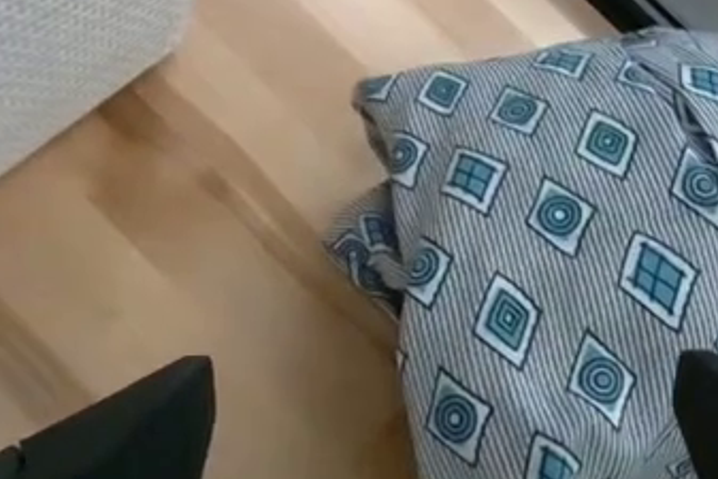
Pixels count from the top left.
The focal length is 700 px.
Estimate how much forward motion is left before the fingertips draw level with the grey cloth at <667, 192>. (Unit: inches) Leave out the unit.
3.2

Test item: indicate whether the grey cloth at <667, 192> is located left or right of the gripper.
right

